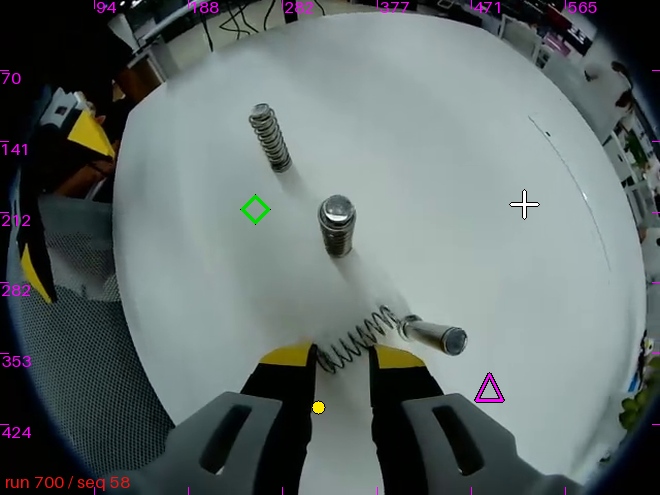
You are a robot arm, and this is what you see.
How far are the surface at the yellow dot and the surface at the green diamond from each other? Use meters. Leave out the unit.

0.142

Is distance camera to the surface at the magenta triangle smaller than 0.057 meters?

Nope.

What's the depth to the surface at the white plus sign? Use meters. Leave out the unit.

0.148

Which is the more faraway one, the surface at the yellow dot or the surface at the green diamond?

surface at the green diamond

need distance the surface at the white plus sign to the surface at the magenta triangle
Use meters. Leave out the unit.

0.164

